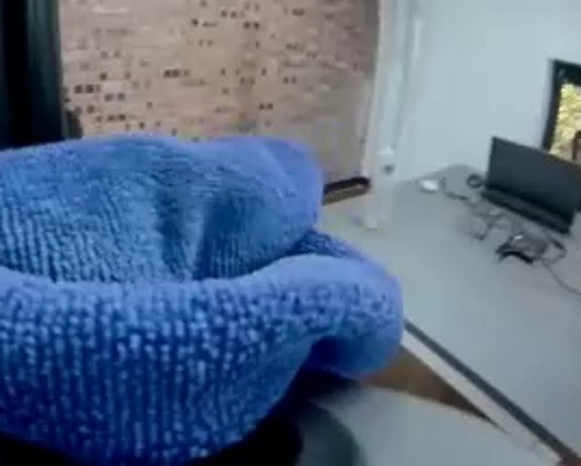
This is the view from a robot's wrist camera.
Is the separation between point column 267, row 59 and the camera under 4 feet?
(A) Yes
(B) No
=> (B)
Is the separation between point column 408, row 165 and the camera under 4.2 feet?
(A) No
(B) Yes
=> (A)
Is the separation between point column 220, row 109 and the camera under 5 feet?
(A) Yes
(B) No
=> (B)
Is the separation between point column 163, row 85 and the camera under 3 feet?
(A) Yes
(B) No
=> (B)
